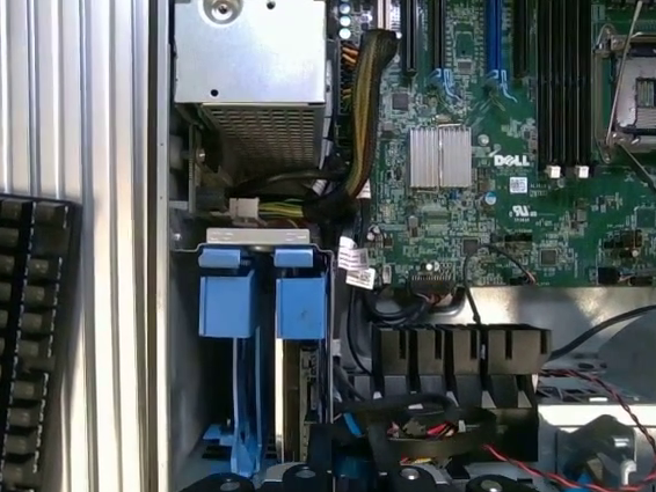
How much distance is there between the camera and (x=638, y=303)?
1.161ft

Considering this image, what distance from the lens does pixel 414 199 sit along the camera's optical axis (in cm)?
33.3

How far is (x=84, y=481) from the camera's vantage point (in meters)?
0.34

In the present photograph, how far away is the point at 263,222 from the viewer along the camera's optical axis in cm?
26.4

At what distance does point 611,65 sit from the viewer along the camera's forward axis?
1.122 feet

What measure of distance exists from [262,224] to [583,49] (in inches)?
10.60

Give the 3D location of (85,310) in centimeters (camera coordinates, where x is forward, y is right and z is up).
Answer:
(34.3, -18.8, -5.0)

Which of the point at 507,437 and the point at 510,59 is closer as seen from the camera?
the point at 507,437

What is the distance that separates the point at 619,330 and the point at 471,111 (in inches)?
7.21

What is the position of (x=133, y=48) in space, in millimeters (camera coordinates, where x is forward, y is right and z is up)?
(351, -151, 154)

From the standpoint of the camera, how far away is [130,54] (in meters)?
0.35

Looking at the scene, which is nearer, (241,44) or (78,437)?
(241,44)

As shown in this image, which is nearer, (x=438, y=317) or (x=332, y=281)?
(x=332, y=281)

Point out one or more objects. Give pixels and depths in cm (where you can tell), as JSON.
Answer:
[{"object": "blue wire", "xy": [350, 426]}, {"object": "black keyboard", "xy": [0, 360], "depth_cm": 30.6}, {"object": "disk", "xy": [301, 306], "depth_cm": 19.2}]

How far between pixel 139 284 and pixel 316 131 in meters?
0.20

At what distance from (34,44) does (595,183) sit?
43.7 cm

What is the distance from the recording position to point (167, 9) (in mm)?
182

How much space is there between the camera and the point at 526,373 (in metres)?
0.26
